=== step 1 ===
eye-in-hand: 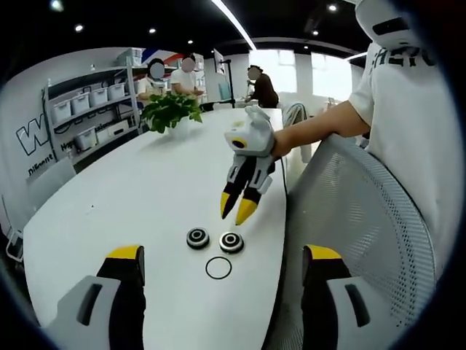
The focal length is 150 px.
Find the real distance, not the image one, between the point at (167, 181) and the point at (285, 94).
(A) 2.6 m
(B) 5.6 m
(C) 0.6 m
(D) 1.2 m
B
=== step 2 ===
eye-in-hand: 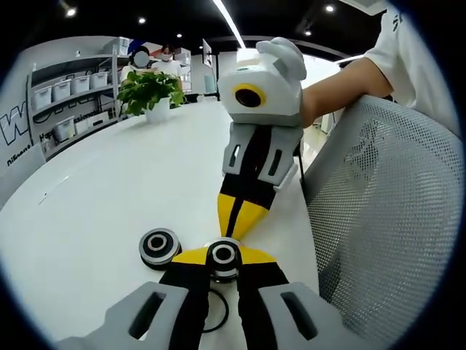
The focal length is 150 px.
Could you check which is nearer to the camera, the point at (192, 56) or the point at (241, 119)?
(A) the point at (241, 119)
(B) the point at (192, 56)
A
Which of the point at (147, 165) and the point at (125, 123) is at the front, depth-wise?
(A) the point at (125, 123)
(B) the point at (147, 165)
B
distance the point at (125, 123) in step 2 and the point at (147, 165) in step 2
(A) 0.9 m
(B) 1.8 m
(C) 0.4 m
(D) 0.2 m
A
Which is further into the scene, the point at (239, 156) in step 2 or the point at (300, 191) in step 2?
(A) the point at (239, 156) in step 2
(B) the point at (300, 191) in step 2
B
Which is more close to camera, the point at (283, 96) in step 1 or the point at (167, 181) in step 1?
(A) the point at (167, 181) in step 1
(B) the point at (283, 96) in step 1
A
